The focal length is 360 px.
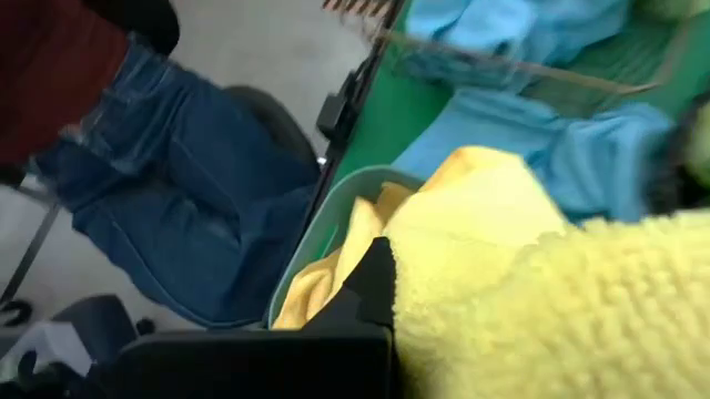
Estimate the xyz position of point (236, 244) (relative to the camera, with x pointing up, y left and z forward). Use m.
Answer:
(-0.064, 0.167, 0.509)

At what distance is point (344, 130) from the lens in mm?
443

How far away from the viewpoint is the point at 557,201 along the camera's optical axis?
0.329 m

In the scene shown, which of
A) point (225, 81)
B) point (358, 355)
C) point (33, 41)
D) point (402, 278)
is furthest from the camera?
point (225, 81)

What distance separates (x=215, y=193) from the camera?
0.557m

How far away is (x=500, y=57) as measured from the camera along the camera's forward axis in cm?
33.4

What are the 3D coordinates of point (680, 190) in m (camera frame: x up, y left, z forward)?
(0.007, -0.251, 0.272)

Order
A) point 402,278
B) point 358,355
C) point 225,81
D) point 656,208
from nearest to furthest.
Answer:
point 358,355, point 402,278, point 656,208, point 225,81

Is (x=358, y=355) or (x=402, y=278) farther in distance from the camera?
(x=402, y=278)

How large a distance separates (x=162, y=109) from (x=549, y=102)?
55.6cm

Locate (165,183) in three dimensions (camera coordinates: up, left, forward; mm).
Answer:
(27, 312, 590)

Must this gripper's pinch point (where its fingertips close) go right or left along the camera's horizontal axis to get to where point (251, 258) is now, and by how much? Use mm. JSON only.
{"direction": "left", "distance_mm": 148}

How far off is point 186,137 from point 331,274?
1.373 ft

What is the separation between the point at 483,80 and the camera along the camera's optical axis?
37.4 centimetres

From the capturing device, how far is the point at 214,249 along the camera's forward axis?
518 millimetres

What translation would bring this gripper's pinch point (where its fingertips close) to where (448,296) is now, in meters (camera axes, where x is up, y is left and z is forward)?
(0.000, -0.007, -0.041)

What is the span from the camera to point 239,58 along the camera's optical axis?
1.731m

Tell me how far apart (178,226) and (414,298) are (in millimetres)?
566

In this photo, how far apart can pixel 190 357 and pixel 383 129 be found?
443mm

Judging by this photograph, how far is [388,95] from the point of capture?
1.548ft

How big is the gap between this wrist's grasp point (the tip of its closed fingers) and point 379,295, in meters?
0.041

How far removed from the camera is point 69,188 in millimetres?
577

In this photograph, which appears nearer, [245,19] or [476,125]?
[476,125]

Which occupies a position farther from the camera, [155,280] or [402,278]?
[155,280]

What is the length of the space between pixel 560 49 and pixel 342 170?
275 mm

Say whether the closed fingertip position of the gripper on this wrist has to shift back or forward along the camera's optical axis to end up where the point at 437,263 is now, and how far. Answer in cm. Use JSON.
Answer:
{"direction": "back", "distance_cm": 2.5}

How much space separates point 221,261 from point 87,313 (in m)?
0.569
